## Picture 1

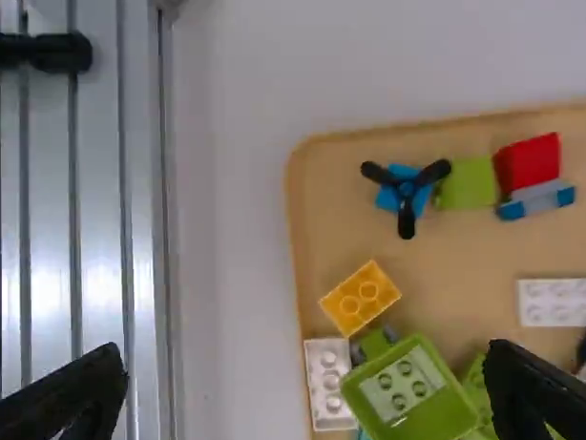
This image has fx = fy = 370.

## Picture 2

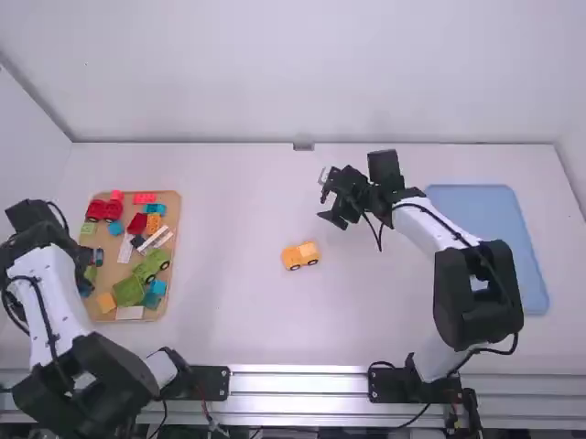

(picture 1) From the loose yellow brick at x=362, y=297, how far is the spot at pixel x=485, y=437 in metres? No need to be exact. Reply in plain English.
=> About 0.12 m, straight-line.
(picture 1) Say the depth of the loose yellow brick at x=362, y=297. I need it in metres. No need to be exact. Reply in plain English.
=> Its depth is about 0.26 m.
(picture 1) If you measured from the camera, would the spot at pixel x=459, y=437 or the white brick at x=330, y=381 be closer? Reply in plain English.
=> It looks like the spot at pixel x=459, y=437 is nearer.
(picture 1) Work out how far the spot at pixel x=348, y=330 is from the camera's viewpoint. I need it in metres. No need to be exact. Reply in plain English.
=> 0.26 m or so.
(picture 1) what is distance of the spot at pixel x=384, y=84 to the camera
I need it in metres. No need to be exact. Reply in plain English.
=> 0.30 m, roughly.
